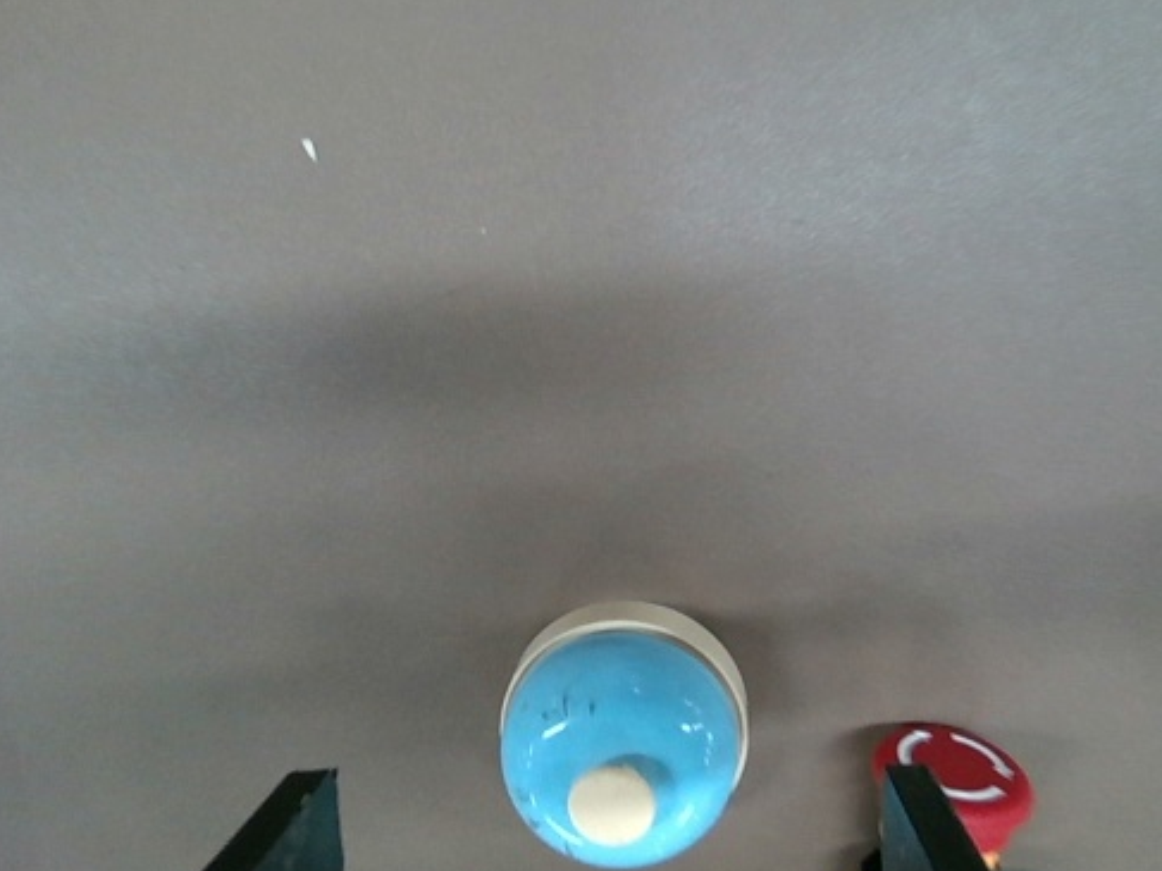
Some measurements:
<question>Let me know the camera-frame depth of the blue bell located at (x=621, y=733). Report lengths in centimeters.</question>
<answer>The depth is 20.9 cm.</answer>
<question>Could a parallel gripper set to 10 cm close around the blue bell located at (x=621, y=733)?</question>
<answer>Yes.</answer>
